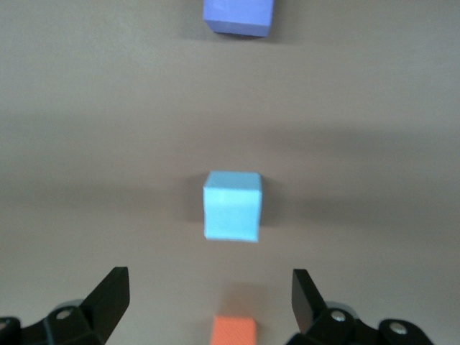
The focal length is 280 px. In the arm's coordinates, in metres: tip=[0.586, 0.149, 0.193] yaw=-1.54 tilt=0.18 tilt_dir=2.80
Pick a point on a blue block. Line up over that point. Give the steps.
Blue block: pixel (232, 198)
Going straight down, the gripper lands at: (229, 192)
Offset right in the picture ≈ 0.003 m
Offset up in the picture ≈ -0.006 m
Picture right, in the arm's axes = (cos(yaw), sin(yaw)) = (cos(-1.54), sin(-1.54)) = (0.031, -1.000)
Picture up, in the arm's axes = (-sin(yaw), cos(yaw)) = (1.000, 0.031)
Move = offset right · picture right + offset up · picture up = 0.003 · (0.031, -1.000) + (-0.006) · (1.000, 0.031) = (-0.006, -0.003) m
Goal = tip + move = (0.586, 0.149) + (-0.006, -0.003) = (0.580, 0.146) m
Distance to move = √((-0.006)² + (-0.003)²) = 0.007 m
Lined up already (within 0.02 m)? 0.007 < 0.02, so yes
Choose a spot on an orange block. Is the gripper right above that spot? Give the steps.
Orange block: pixel (231, 330)
Going straight down, the gripper lands at: (229, 192)
Offset right in the picture ≈ -0.002 m
Offset up in the picture ≈ -0.231 m
Picture right, in the arm's axes = (cos(yaw), sin(yaw)) = (cos(-1.54), sin(-1.54)) = (0.031, -1.000)
Picture up, in the arm's axes = (-sin(yaw), cos(yaw)) = (1.000, 0.031)
Move = offset right · picture right + offset up · picture up = -0.002 · (0.031, -1.000) + (-0.231) · (1.000, 0.031) = (-0.231, -0.005) m
Goal = tip + move = (0.586, 0.149) + (-0.231, -0.005) = (0.355, 0.144) m
Distance to move = √((-0.231)² + (-0.005)²) = 0.231 m
Lined up (within 0.02 m)? 0.231 ≥ 0.02, so no
